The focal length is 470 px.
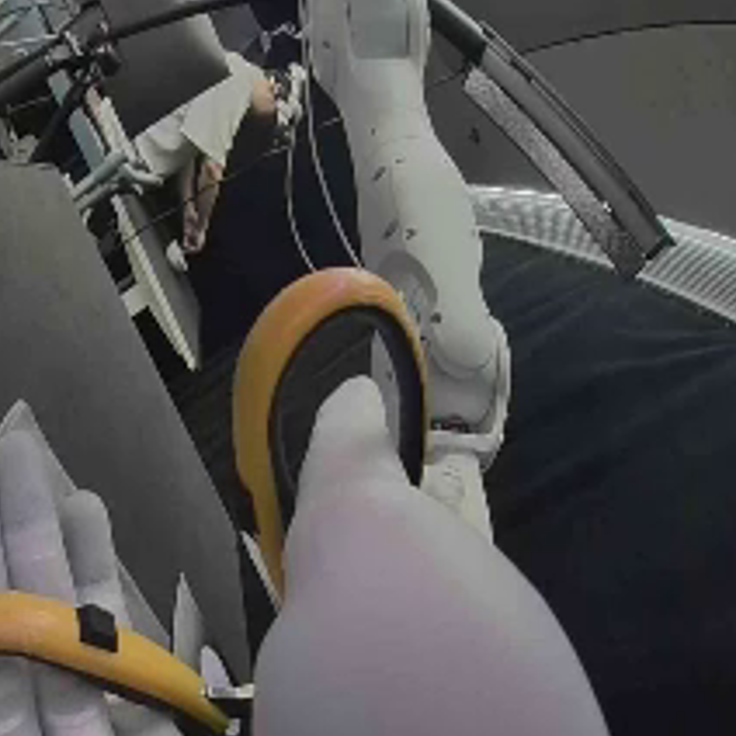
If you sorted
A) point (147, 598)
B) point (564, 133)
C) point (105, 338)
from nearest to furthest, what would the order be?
point (147, 598), point (105, 338), point (564, 133)

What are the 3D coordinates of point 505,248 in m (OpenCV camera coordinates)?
(0.663, -0.475, 2.308)

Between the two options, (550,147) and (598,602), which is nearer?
(550,147)

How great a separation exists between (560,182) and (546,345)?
3.089 ft

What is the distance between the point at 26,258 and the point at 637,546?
1159mm

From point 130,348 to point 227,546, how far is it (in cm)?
29.9

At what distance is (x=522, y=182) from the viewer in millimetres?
2117

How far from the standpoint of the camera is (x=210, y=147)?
145.7cm

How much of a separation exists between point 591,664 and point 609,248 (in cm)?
59.2

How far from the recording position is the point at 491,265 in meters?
2.197

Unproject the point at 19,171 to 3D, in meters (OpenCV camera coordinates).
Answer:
(-0.359, -0.204, 0.421)

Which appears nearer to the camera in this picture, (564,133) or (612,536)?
(564,133)

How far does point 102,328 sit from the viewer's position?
0.503 meters

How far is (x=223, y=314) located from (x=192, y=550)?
6.836ft

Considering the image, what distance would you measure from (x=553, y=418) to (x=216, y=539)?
3.412 feet

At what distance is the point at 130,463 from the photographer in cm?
42.1

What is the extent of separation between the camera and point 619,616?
2.829ft

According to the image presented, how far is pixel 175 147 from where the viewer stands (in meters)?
1.431

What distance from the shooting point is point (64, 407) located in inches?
12.83

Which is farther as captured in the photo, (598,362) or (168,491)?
(598,362)

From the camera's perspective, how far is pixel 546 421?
1.344m

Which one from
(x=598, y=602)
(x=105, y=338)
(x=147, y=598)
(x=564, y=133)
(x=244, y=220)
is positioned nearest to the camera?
(x=147, y=598)

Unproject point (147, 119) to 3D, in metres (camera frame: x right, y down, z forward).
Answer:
(-0.558, -0.589, 1.187)
